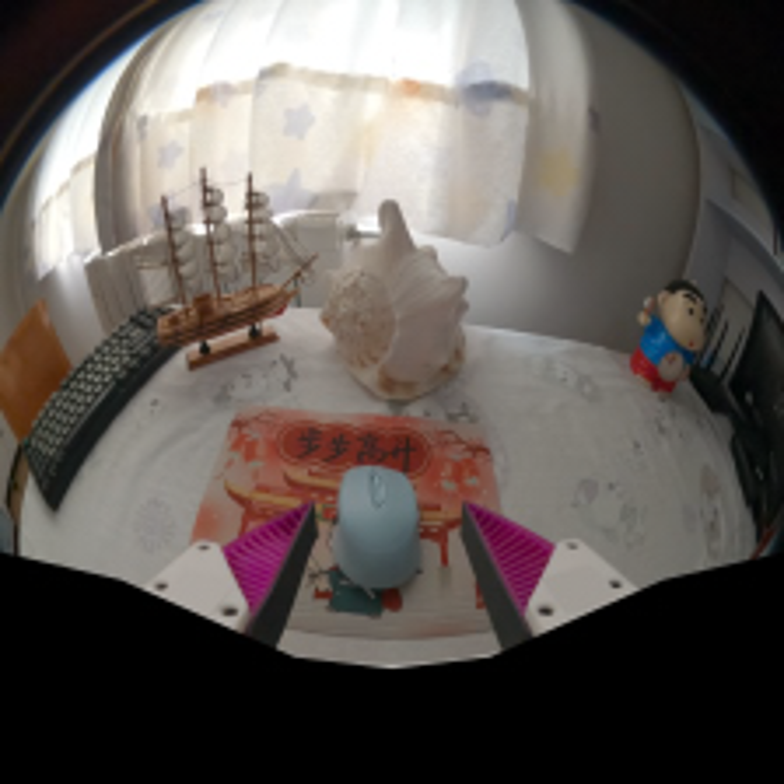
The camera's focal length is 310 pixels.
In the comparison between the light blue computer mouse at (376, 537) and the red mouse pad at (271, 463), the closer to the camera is the light blue computer mouse.
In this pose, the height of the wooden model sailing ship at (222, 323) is 19.5 centimetres.
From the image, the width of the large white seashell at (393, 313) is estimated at 18.8 centimetres.
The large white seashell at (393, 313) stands 15.9 centimetres high.
